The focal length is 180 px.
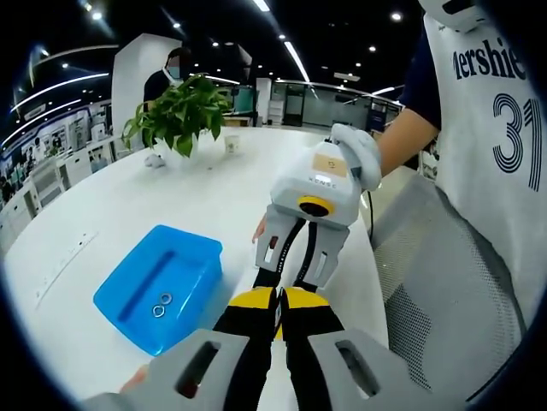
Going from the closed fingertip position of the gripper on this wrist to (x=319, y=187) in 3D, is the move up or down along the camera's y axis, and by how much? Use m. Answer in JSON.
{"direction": "up", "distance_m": 0.070}

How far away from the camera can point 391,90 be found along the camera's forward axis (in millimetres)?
3861

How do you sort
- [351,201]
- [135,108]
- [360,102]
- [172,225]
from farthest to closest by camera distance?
1. [360,102]
2. [135,108]
3. [172,225]
4. [351,201]

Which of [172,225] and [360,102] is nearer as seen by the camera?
[172,225]

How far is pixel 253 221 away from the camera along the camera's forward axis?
35.7 cm

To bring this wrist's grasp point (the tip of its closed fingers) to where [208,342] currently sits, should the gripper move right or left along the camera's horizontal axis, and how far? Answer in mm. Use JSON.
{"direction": "left", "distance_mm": 28}

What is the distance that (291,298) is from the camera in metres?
0.10

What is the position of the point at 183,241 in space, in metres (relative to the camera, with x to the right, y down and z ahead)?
(-0.140, 0.055, 0.241)

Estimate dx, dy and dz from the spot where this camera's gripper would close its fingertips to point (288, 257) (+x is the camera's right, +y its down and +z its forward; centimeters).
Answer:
(1.7, 2.5, 16.5)

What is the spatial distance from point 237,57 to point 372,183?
6.081 ft

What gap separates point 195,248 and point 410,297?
34.0 centimetres

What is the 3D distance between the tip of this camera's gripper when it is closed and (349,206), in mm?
77

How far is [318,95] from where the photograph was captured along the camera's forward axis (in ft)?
16.45

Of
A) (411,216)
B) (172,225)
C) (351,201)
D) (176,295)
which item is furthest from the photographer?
(172,225)

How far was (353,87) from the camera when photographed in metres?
4.59

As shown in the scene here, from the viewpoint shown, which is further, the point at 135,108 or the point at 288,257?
the point at 135,108

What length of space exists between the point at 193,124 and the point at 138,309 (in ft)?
1.70

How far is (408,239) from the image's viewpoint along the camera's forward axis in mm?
247

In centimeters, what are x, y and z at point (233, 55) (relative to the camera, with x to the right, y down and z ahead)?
(-39.9, -141.6, 122.5)

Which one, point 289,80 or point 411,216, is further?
point 289,80

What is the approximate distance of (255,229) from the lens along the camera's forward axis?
0.34 metres

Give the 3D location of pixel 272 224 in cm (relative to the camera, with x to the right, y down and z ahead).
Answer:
(-0.4, 2.0, 18.0)

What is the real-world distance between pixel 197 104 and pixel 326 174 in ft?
1.72

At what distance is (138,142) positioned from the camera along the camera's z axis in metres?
1.78

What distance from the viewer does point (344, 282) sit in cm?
23.6

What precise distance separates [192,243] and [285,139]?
1047 millimetres

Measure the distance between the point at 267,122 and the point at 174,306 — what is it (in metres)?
6.23
